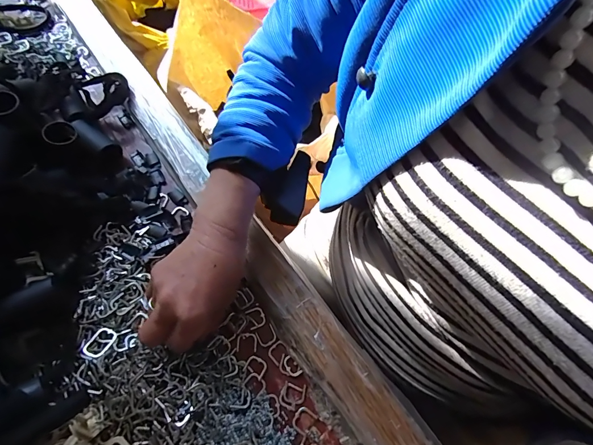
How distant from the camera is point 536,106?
0.483 ft

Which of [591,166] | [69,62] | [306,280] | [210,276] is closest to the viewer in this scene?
[591,166]

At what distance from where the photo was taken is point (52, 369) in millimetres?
282

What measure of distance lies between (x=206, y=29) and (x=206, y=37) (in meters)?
0.018

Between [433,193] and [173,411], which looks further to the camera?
[173,411]

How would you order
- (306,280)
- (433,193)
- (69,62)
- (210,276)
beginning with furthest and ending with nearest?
(69,62) → (306,280) → (210,276) → (433,193)

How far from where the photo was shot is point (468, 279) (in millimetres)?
179

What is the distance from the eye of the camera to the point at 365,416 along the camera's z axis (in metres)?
0.276

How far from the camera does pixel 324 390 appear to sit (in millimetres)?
289

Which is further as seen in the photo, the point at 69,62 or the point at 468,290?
the point at 69,62

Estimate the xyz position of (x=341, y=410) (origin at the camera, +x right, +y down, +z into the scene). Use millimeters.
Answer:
(37, 154, 281)

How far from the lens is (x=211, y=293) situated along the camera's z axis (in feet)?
0.869

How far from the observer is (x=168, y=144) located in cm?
39.4

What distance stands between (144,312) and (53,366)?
0.082 m

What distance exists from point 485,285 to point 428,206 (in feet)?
0.157

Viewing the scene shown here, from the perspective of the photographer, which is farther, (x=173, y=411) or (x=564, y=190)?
(x=173, y=411)

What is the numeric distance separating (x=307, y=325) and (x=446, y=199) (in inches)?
7.06

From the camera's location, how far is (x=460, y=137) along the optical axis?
16.6 cm

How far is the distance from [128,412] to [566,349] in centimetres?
29.5

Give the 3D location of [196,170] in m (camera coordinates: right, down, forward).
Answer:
(-0.112, -0.058, 0.374)

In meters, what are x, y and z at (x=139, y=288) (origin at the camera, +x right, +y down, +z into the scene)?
(-0.153, 0.064, 0.325)

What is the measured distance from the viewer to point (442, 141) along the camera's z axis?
17.0cm

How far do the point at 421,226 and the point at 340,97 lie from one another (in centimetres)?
11.3
